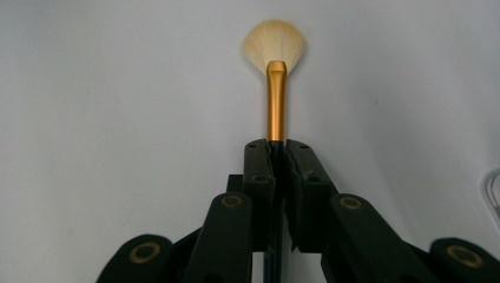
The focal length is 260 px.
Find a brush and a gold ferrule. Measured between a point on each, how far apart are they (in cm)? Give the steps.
Brush: pixel (272, 43), depth: about 9.0 cm
Gold ferrule: pixel (276, 67), depth: about 8.9 cm
Gap across the image: about 0.9 cm
Depth gap = 9.0 - 8.9 = 0.1 cm
Distance = sqrt(gap across the image^2 + depth gap^2) = sqrt(0.9^2 + 0.1^2) = 0.9 cm
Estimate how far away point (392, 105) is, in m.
0.111
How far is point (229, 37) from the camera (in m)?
0.120
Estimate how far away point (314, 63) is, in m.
0.116
